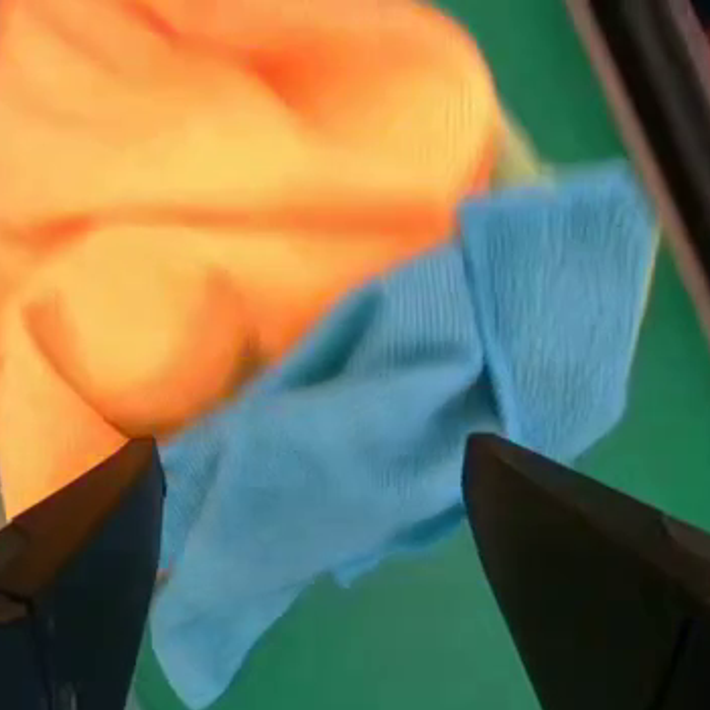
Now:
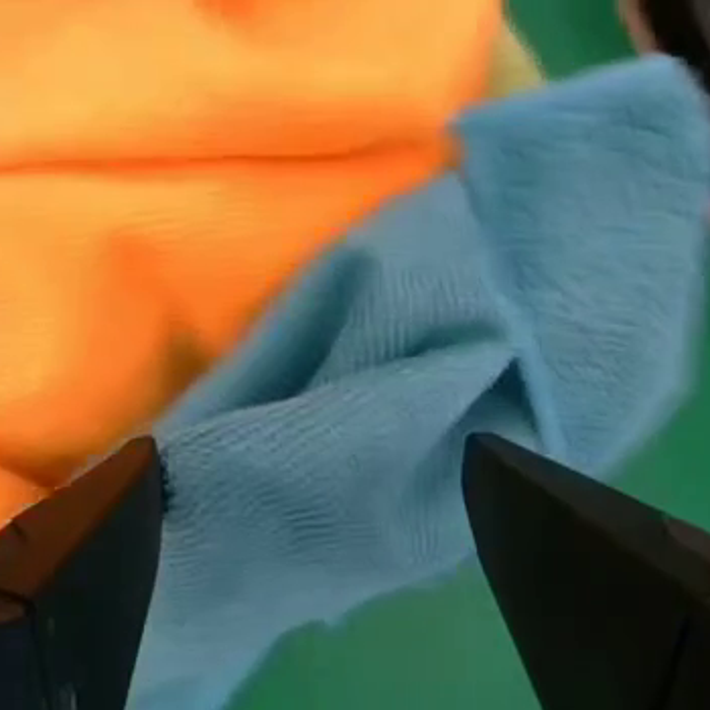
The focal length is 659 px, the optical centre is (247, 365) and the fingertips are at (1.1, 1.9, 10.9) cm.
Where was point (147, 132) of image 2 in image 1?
[236, 199]
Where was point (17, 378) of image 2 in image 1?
[138, 367]
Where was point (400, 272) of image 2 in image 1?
[407, 309]
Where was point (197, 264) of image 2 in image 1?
[266, 293]
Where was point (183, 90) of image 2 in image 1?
[266, 171]
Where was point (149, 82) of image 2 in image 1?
[243, 164]
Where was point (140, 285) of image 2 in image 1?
[225, 305]
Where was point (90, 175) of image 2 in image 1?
[194, 226]
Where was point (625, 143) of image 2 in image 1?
[583, 232]
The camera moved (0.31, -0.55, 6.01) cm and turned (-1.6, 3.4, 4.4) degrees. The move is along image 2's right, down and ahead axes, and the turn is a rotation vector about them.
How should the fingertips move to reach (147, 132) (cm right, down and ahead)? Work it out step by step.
In image 1: (236, 199)
Lens distortion: small
Corrected for the turn = (236, 199) rotated by (1.6, -3.4, -4.4) degrees = (183, 182)
Disparity in y = 182 - 132 = 50 px
Pixels from centre = 182 - 365 = -183 px
Depth = (focal length * move down - pixels from centre * move ahead) / disparity = (659 * (-0.55) - (-183) * 6.01) / 50 = (-362.45 - (-1099.83)) / 50 = 737.38 / 50 = 14.7 cm
Right of the camera = (x - centre x) * depth / focal length = (147 - 247) * 14.7 / 659 = -2.2 cm
Down from the camera = (y - centre y) * depth / focal length = (132 - 365) * 14.7 / 659 = -5.2 cm
From the fingertips = (right, down, depth) - fingertips = (-2.2, -5.2, 14.7) - (1.1, 1.9, 10.9) = (-3.3, -7.1, 3.8) cm
If I closed now, would that point be between the fingertips? no
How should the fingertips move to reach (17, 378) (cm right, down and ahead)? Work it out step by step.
In image 1: (138, 367)
Lens distortion: small
Corrected for the turn = (138, 367) rotated by (1.6, -3.4, -4.4) degrees = (97, 358)
Disparity in x = 97 - 17 = 80 px
Pixels from centre = 97 - 247 = -150 px
Depth = (focal length * move right - pixels from centre * move ahead) / disparity = (659 * 0.31 - (-150) * 6.01) / 80 = (204.29 - (-901.5)) / 80 = 1105.79 / 80 = 13.8 cm
Right of the camera = (x - centre x) * depth / focal length = (17 - 247) * 13.8 / 659 = -4.8 cm
Down from the camera = (y - centre y) * depth / focal length = (378 - 365) * 13.8 / 659 = 0.3 cm
From the fingertips = (right, down, depth) - fingertips = (-4.8, 0.3, 13.8) - (1.1, 1.9, 10.9) = (-5.9, -1.6, 2.9) cm
If I closed now, would that point be between the fingertips? no
